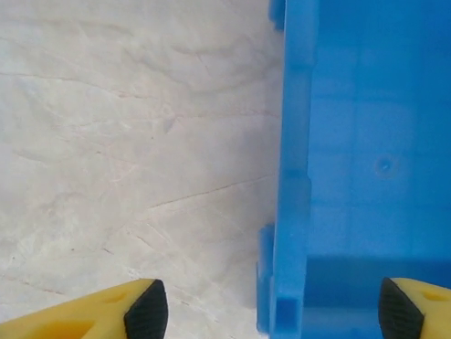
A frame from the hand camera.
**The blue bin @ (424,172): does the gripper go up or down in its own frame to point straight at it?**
down

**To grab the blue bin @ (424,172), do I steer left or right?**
right

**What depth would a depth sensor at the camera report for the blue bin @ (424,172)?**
approx. 9.1 inches

